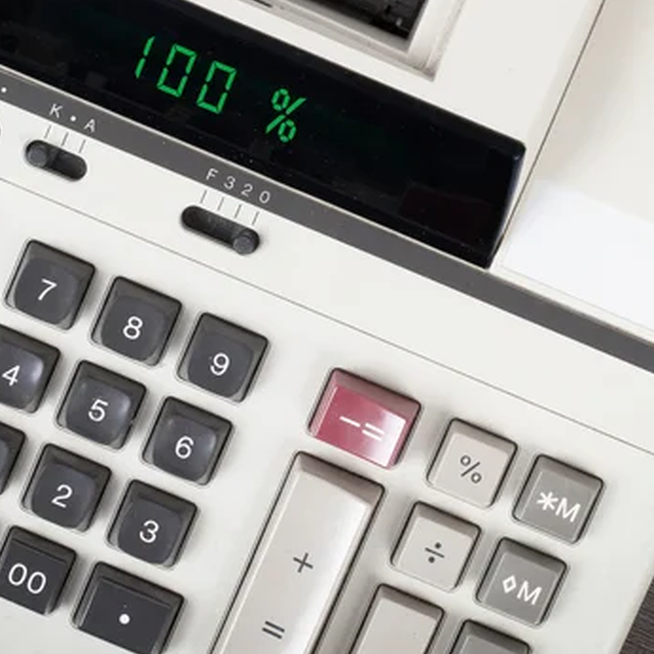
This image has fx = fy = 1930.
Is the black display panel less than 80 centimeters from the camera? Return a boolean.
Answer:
true
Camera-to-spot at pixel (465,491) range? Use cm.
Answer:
41.5 centimeters
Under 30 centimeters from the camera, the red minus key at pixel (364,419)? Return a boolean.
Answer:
false
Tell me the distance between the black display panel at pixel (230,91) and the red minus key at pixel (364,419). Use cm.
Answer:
7.6 centimeters
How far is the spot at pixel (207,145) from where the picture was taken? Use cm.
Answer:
41.2 centimeters
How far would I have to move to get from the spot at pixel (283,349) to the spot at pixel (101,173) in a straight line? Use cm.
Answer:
5.5 centimeters
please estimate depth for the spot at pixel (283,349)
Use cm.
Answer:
41.9 centimeters
